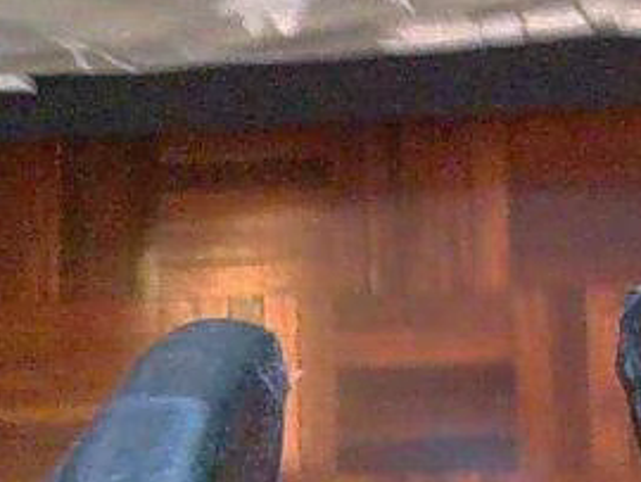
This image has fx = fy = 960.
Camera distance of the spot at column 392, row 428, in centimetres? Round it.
69
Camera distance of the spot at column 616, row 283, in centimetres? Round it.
66
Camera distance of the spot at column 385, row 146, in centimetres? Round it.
70
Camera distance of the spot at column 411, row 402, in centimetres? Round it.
69
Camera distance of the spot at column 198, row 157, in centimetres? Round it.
73
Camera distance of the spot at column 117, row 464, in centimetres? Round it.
7
